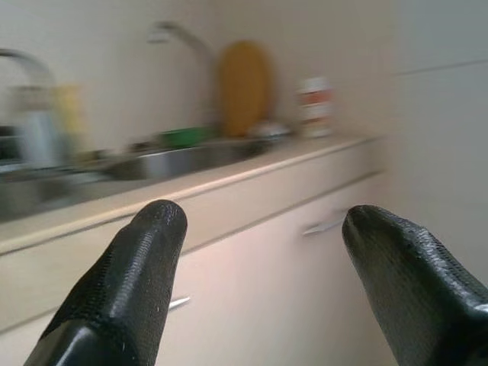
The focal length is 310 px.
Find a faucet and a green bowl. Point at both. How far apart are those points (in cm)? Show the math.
Faucet: pixel (162, 30), depth ≈ 78.6 cm
Green bowl: pixel (185, 137), depth ≈ 90.2 cm
Difference in the image plane ≈ 26.2 cm
Depth difference = 90.2 − 78.6 = 11.6 cm
Straight-line distance = √(difference in the image plane² + depth difference²) = √(26.2² + 11.6²) = 28.7 cm
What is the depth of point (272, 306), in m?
0.55
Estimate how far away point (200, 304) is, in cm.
44.7
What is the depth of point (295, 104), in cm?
84.1
